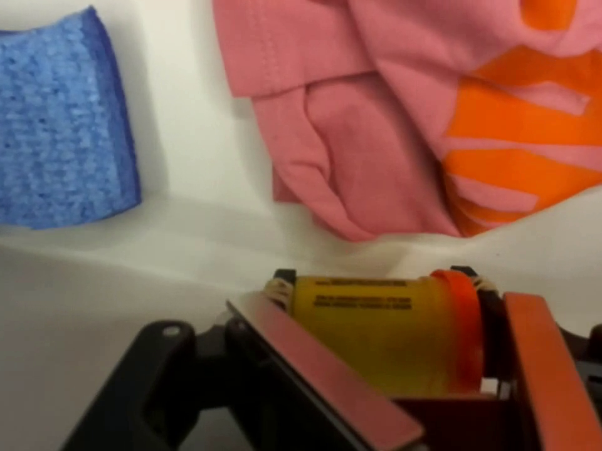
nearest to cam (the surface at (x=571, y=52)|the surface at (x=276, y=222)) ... The surface at (x=571, y=52)
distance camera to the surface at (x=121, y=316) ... 192 mm
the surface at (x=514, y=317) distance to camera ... 116 mm
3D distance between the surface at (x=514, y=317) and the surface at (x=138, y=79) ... 139 mm
